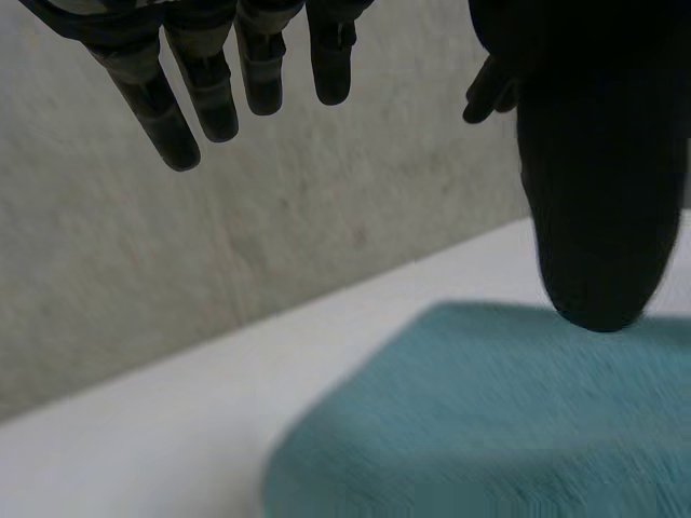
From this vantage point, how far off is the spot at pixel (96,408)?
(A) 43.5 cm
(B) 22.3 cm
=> (A)
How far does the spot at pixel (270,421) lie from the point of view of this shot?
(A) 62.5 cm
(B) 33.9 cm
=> (B)
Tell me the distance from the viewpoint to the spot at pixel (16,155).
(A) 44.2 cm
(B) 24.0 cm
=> (A)
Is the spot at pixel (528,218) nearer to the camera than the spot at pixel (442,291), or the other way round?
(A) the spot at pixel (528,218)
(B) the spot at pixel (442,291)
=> (B)
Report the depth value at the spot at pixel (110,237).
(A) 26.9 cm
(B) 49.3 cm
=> (B)
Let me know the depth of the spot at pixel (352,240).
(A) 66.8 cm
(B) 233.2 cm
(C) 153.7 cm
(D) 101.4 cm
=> (A)
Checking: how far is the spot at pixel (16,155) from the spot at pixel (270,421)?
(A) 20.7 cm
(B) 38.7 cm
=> (B)
